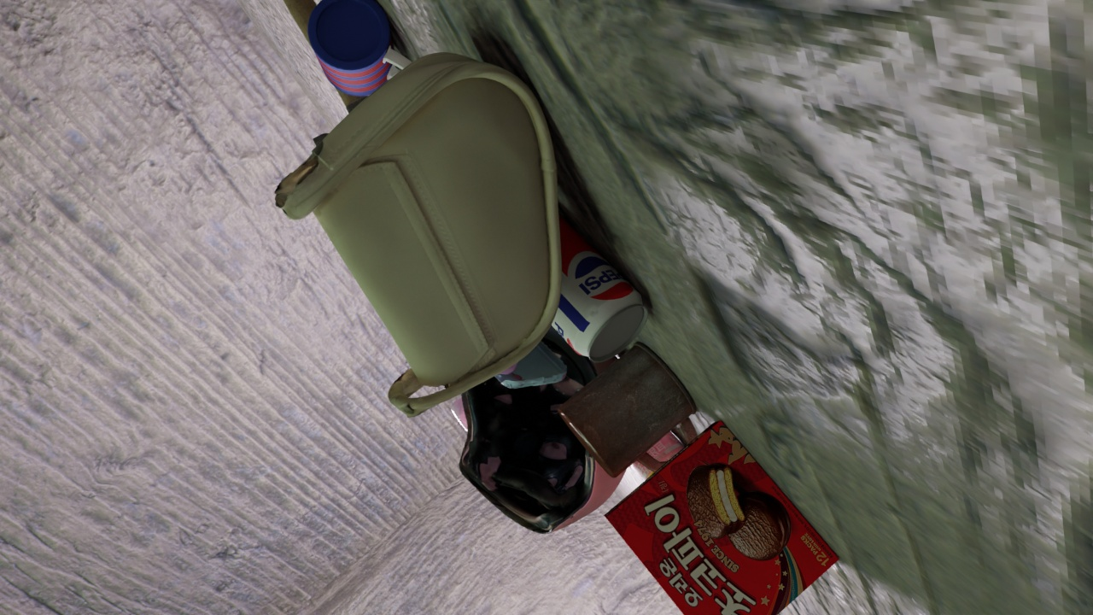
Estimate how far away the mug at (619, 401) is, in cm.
76.4
